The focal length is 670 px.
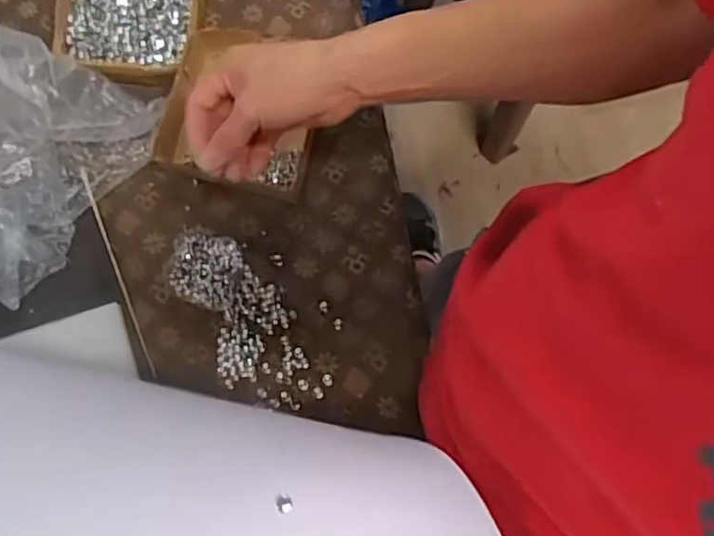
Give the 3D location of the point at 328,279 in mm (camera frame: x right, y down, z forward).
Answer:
(-29, 11, 637)

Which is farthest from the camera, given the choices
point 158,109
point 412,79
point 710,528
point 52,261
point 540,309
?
point 158,109

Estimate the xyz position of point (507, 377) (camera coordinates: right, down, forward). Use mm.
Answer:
(85, 63, 392)

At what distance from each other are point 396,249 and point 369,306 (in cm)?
6.1

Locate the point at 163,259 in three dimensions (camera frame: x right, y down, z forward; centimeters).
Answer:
(-18.6, -0.8, 62.7)

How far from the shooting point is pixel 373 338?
0.624m

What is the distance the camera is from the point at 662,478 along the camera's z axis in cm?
26.0

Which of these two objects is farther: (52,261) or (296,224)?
(296,224)

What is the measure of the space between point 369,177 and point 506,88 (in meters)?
0.221

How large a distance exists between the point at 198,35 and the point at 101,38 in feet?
0.362

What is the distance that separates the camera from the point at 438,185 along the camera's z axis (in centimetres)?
146.5

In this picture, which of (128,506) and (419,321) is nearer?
(128,506)

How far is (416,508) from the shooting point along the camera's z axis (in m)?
0.384

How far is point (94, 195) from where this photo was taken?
0.631m

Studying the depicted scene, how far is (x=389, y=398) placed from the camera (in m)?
0.609

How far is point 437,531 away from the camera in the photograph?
373 mm

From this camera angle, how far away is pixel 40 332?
581 mm

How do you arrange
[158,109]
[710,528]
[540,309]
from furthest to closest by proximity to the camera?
1. [158,109]
2. [540,309]
3. [710,528]

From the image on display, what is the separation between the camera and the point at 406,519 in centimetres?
37.9

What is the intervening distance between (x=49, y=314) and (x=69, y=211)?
9.9cm

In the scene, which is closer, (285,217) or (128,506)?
(128,506)

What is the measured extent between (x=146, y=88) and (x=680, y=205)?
52.7 cm

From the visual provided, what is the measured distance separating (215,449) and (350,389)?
0.213 metres
